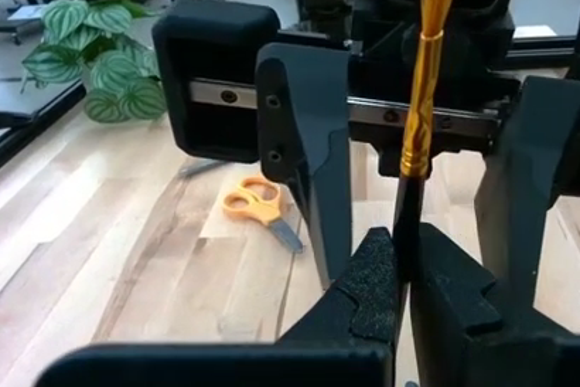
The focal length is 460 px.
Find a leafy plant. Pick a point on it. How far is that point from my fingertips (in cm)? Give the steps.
Where the fingertips would meet: pixel (394, 244), depth: about 11.0 cm
Leafy plant: pixel (88, 51), depth: about 55.8 cm
Ahead = object depth - fingertip depth = 55.8 - 11.0 = 44.8 cm
Right of the fingertips: about -33.4 cm
Down from the fingertips: about -15.7 cm
Straight-line distance = sqrt(ahead^2 + right^2 + down^2) = sqrt(44.8^2 + (-33.4)^2 + (-15.7)^2) = 58.0 cm
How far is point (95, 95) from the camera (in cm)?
54.6
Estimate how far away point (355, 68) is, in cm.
16.5
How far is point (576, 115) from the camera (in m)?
0.144
